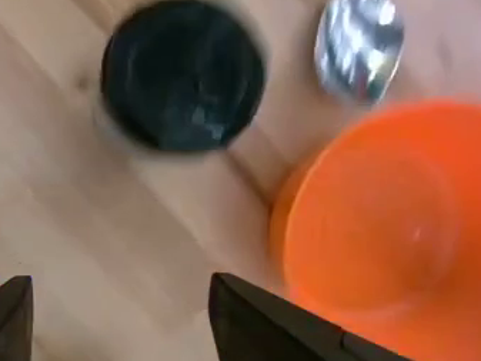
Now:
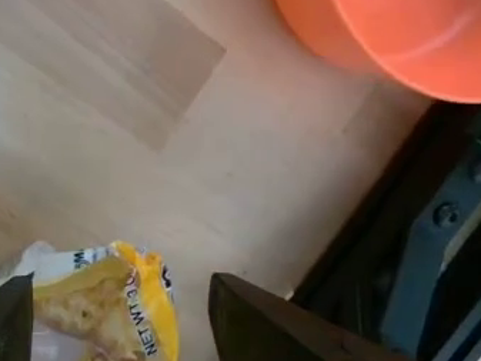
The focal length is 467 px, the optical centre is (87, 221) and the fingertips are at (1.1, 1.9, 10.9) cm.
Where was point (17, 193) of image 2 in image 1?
[68, 342]
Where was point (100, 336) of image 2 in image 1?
out of view
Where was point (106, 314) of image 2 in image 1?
out of view
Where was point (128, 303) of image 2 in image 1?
out of view
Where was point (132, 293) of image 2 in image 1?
out of view
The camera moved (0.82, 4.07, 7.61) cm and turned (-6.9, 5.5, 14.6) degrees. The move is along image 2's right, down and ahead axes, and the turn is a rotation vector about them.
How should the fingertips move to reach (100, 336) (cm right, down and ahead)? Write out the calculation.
Match in image 1: out of view, so can't triangulate
Depth by eye ≈ 13.4 cm
Right of the camera = (x - centre x) · depth / focal length = (100 - 87) · 13.4 / 467 = 0.4 cm
Down from the camera = (y - centre y) · depth / focal length = (336 - 221) · 13.4 / 467 = 3.3 cm
Offset = (right, down, depth) - fingertips = (0.4, 3.3, 13.4) - (1.1, 1.9, 10.9) = (-0.7, 1.4, 2.5) cm
Between the fingers? no
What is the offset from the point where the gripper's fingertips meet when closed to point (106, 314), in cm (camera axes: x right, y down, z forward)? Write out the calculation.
Match in image 1: out of view, so can't triangulate
Depth by eye ≈ 13.4 cm
Right of the camera = (x - centre x) · depth / focal length = (106 - 87) · 13.4 / 467 = 0.5 cm
Down from the camera = (y - centre y) · depth / focal length = (314 - 221) · 13.4 / 467 = 2.7 cm
Offset = (right, down, depth) - fingertips = (0.5, 2.7, 13.4) - (1.1, 1.9, 10.9) = (-0.6, 0.8, 2.5) cm
Between the fingers? no
